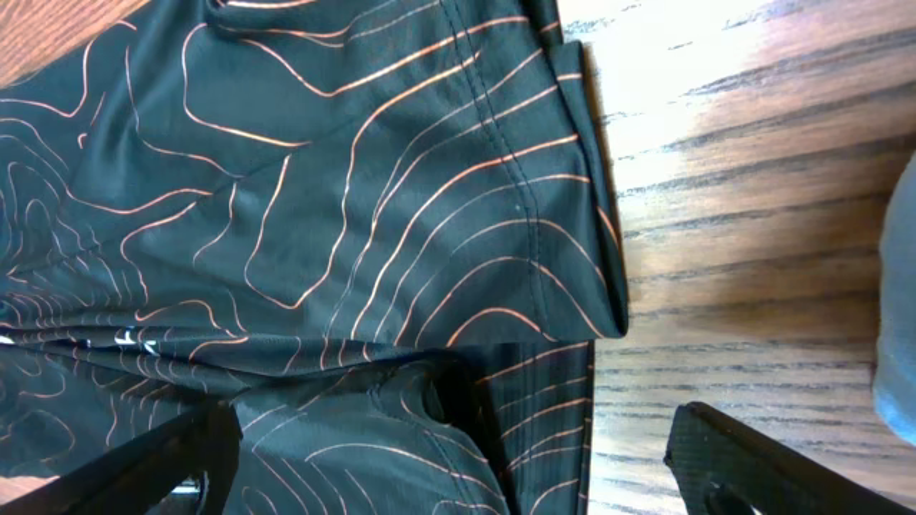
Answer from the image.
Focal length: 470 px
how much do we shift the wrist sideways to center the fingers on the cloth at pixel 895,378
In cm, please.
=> It comes to 8.4 cm to the right.
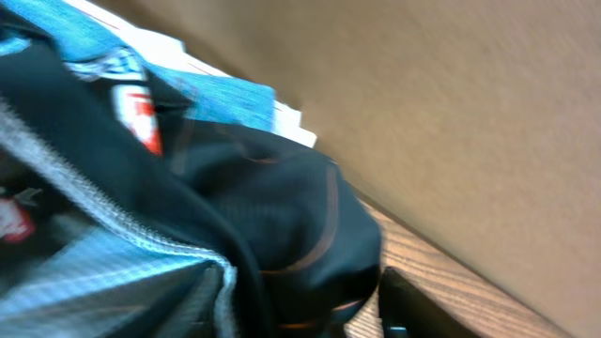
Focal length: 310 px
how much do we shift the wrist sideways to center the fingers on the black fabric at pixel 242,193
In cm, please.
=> It comes to 1.7 cm to the left.
